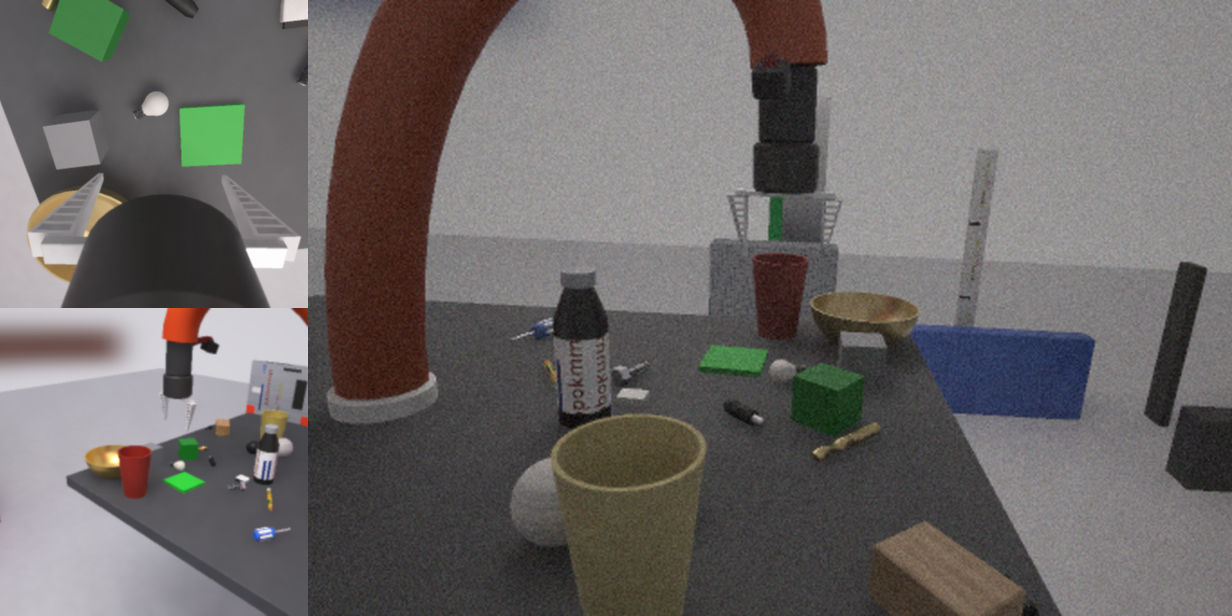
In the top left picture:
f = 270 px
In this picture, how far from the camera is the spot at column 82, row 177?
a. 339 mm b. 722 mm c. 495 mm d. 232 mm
a
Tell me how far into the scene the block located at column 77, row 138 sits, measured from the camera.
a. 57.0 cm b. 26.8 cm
b
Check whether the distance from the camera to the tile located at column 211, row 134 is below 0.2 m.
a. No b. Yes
a
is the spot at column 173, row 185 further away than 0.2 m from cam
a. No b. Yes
b
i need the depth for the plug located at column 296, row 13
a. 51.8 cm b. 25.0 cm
b
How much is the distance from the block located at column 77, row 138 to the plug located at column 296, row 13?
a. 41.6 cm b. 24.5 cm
b
